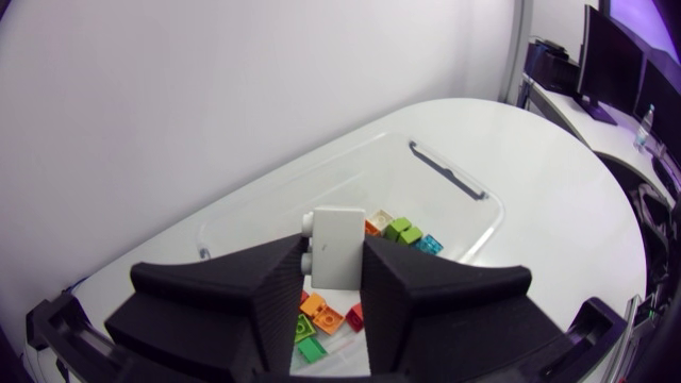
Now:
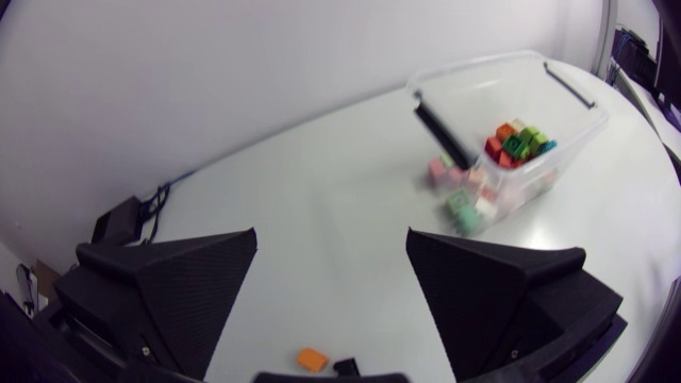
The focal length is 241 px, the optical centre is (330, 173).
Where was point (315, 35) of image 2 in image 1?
[150, 141]
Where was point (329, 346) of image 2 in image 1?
out of view
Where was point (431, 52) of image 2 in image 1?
[289, 129]
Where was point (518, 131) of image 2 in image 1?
[381, 229]
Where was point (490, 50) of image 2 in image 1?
[367, 107]
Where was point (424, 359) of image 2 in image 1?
out of view
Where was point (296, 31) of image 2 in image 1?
[130, 141]
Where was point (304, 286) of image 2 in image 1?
out of view
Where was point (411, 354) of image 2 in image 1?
out of view
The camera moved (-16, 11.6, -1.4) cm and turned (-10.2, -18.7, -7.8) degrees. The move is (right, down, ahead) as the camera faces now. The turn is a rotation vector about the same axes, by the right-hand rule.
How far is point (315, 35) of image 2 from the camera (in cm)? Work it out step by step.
In image 1: (150, 141)
Lens distortion: too large to triangulate
Depth ≈ 43.4 cm
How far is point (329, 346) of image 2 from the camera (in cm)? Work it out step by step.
In image 1: out of view, so can't triangulate
Depth ≈ 25.8 cm
